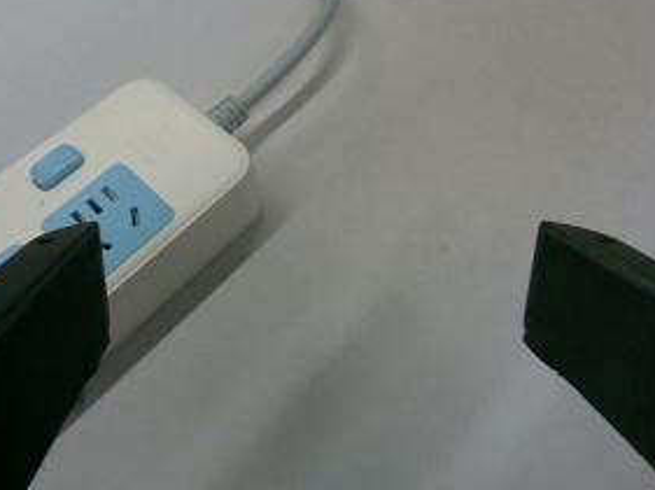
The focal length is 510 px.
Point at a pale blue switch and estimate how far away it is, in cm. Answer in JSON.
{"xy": [59, 164], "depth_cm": 17.9}
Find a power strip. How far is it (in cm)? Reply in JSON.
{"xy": [141, 171], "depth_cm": 17.6}
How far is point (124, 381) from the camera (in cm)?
16.6
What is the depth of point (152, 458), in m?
0.152
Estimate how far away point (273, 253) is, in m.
0.185
